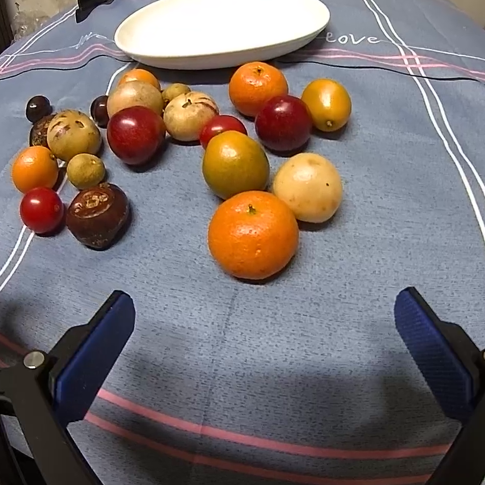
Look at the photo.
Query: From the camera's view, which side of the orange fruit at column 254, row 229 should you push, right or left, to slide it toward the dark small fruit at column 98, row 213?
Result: right
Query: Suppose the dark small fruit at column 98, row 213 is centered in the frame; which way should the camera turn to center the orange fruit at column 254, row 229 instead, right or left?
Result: right
